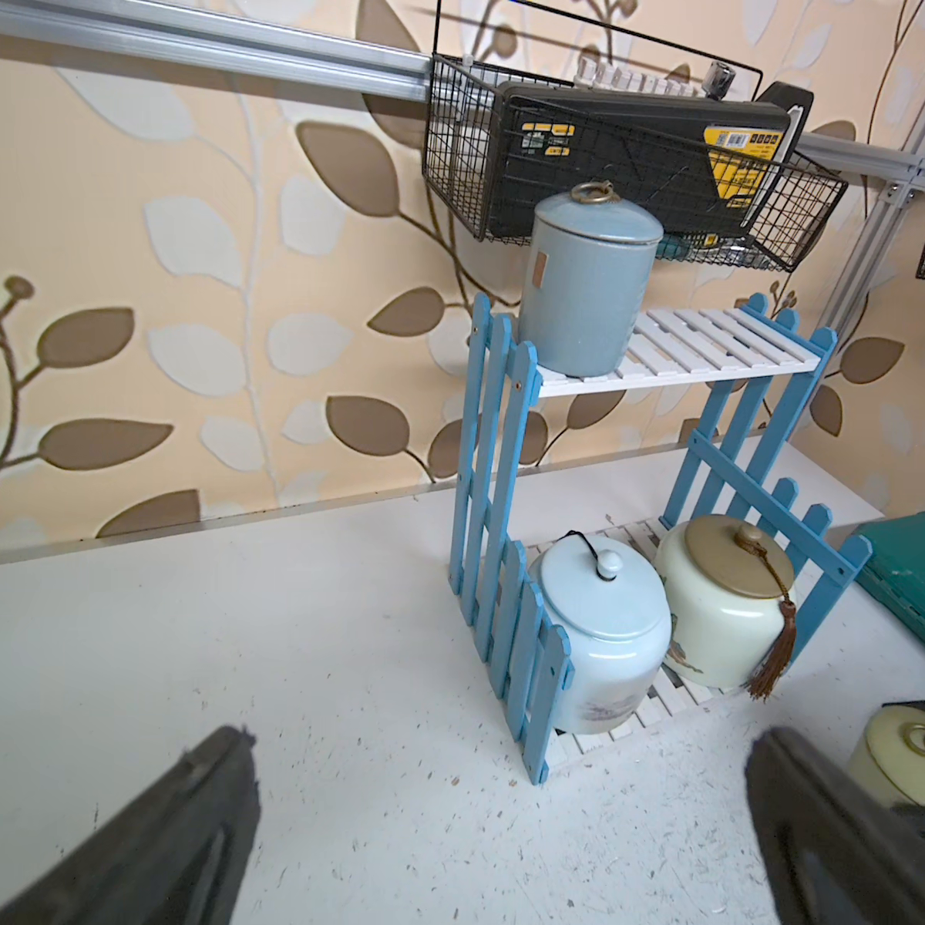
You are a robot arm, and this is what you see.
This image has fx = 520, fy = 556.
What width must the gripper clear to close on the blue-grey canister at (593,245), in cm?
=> 7.3 cm.
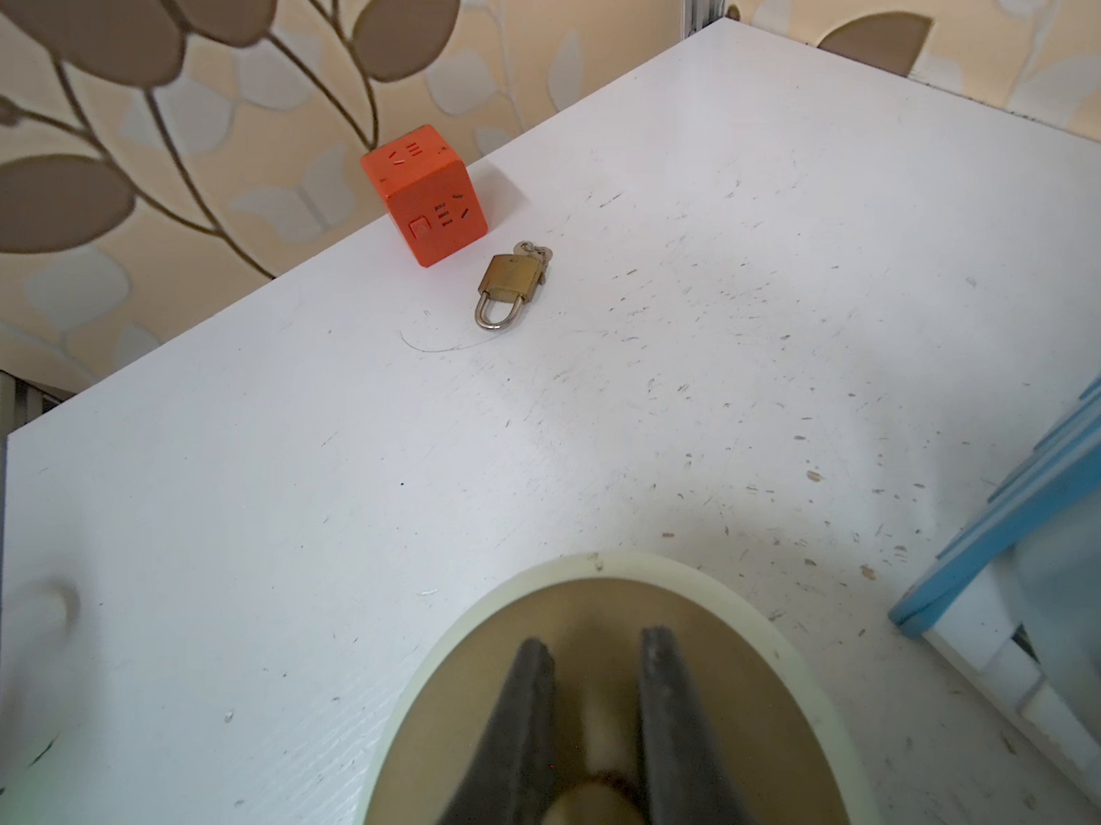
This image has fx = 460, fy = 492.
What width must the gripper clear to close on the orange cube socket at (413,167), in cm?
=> 5.8 cm.
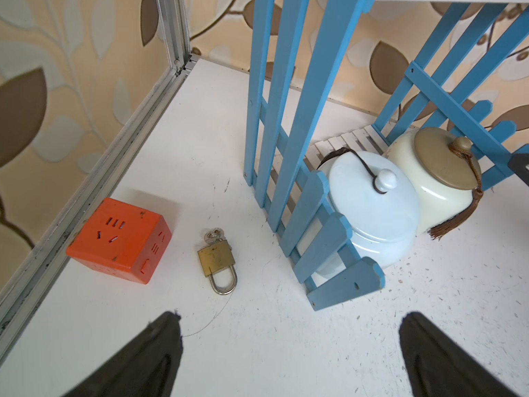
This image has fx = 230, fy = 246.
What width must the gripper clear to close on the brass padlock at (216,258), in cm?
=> 3.6 cm.
